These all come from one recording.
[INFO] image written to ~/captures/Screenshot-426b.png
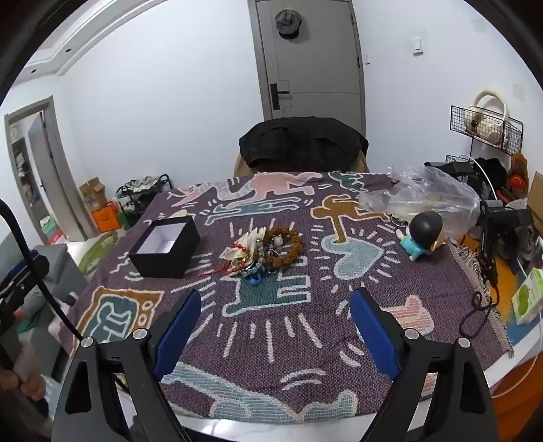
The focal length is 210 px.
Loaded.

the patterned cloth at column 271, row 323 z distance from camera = 10.2in
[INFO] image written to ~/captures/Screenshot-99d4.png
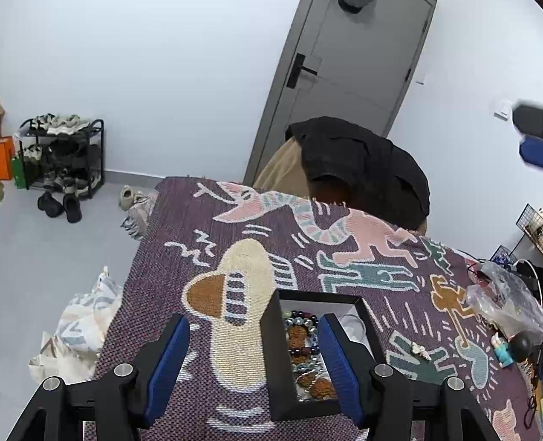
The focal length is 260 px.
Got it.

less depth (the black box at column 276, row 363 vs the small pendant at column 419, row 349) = the black box
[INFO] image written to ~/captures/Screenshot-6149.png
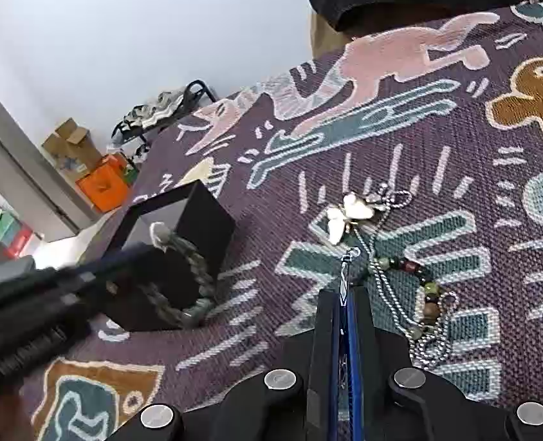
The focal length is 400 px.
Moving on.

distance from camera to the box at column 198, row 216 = 13.3in
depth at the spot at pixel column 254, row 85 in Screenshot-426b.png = 55.4in
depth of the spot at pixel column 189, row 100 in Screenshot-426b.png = 56.8in
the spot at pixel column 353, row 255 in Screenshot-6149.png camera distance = 10.8in
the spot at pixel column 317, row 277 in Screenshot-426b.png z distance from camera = 12.4in
